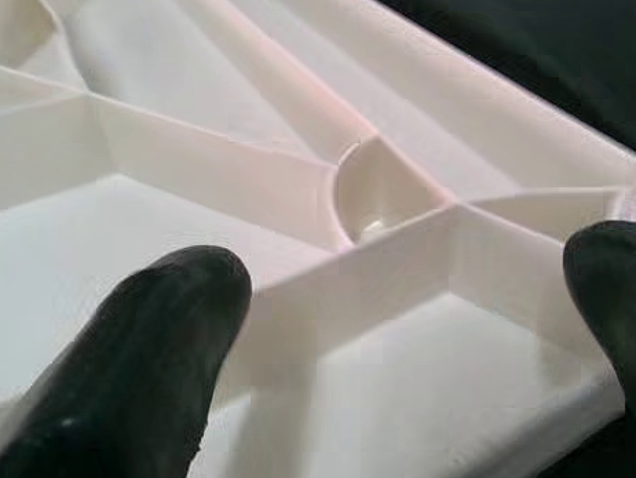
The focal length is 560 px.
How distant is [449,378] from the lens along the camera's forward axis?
0.135 meters

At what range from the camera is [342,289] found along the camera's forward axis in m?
0.129

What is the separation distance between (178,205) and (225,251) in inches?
3.01

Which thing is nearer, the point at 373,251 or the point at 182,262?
the point at 182,262

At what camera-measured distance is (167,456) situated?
0.240 ft

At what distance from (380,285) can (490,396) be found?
3.7 cm

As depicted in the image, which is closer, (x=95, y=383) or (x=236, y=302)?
(x=95, y=383)

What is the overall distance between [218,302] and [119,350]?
0.021 meters

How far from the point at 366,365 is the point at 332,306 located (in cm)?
1.6

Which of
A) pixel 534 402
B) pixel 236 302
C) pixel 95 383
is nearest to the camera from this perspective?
pixel 95 383

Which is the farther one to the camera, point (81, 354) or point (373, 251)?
point (373, 251)

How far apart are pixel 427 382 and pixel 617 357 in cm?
6.1

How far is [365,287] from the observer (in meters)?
0.130

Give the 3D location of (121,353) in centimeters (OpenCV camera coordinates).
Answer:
(-2.3, 1.3, 6.7)

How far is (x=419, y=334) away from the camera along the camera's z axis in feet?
0.448

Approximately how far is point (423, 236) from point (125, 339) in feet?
0.281

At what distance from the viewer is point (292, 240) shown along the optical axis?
0.158m

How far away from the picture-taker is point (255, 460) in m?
0.123

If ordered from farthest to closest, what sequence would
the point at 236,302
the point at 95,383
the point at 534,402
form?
the point at 534,402, the point at 236,302, the point at 95,383

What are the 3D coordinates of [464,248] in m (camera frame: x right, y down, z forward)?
(0.037, 0.002, 0.136)

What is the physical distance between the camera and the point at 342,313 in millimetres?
130

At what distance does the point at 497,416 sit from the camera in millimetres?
143

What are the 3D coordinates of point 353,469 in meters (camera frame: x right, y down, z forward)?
(0.008, 0.050, 0.123)
